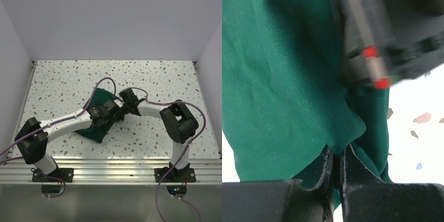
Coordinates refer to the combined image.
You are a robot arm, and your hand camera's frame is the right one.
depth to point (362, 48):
7.8 centimetres.
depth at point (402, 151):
22.0 centimetres.
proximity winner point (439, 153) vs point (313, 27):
Point (313, 27).
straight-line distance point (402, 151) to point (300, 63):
16.8 centimetres.
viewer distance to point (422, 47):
8.0 centimetres.
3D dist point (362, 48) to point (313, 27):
7.1 centimetres.
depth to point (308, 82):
12.0 centimetres.
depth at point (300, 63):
12.1 centimetres.
